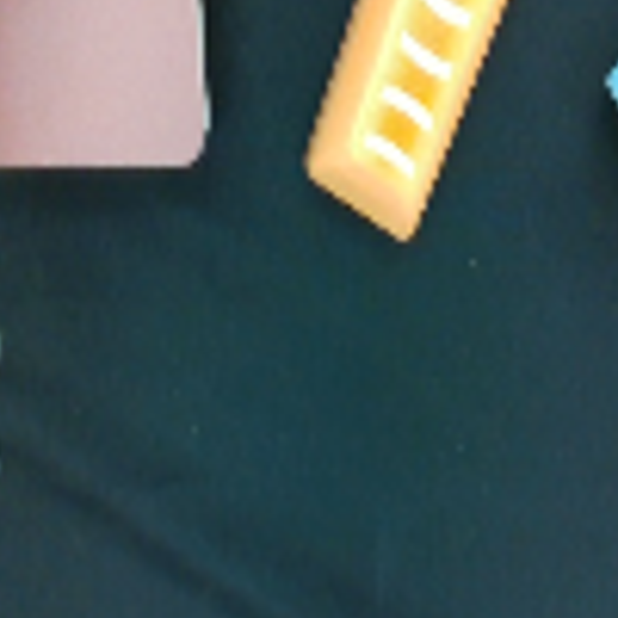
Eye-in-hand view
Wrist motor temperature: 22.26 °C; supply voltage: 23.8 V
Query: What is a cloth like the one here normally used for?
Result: Covering a surface
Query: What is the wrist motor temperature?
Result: 22.26 °C
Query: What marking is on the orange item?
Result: Short white stripes
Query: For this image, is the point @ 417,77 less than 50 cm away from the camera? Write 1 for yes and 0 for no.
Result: 1
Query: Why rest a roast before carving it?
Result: Resting helps the meat keep its juices when it is cut.
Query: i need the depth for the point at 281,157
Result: ~30.4 cm
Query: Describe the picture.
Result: A pale pink item with a rounded corner and an orange bar-shaped item lie on a dark cloth, with a bit of something blue at the right edge.
